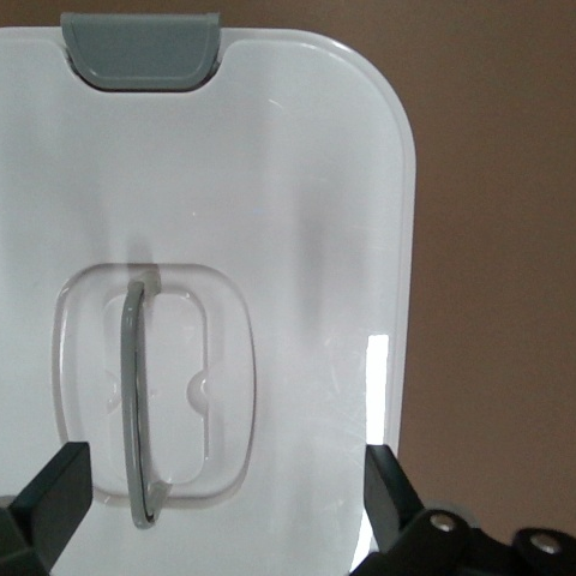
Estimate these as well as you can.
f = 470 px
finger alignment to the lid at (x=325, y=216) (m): 0.040 right, 0.092 up
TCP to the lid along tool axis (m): 0.048
